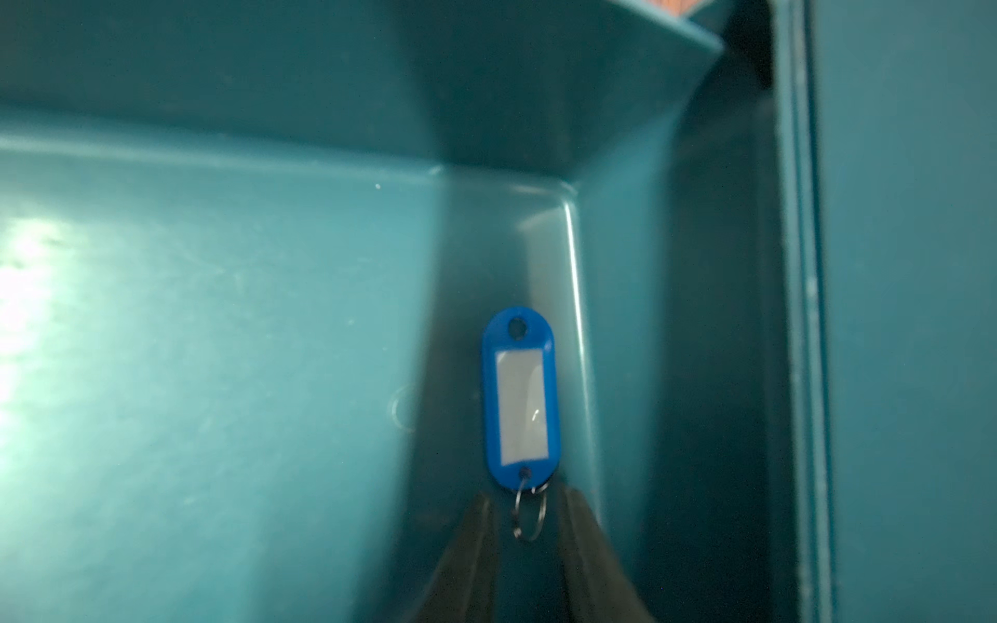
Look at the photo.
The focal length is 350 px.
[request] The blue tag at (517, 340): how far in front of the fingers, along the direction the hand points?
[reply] about 2.4 cm
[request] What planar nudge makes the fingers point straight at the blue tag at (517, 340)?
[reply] right by 0.3 cm, up by 3.6 cm
